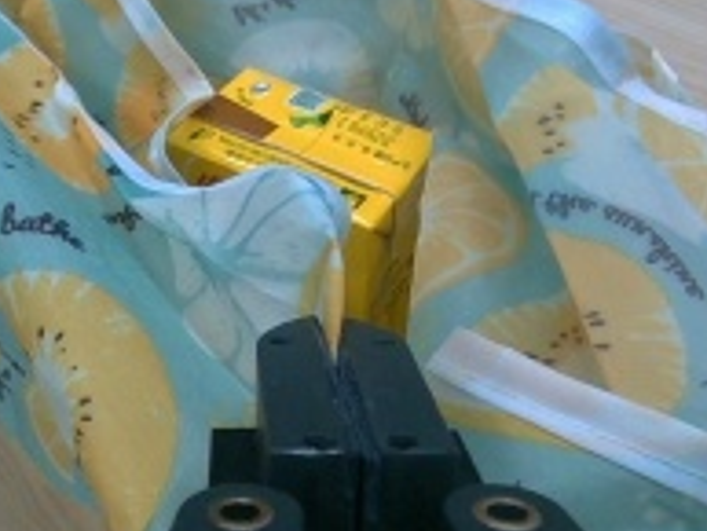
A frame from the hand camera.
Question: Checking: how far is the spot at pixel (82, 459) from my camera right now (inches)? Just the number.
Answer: 5

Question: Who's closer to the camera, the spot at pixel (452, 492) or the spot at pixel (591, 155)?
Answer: spot at pixel (452, 492)

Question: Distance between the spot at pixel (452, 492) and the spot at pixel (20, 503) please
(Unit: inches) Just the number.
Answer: 8

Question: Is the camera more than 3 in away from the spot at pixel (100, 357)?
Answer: Yes

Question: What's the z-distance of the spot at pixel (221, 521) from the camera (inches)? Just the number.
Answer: 3

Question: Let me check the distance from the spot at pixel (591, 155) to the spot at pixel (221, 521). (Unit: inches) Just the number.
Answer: 5

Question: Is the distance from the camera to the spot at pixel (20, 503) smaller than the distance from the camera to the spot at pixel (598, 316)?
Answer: No

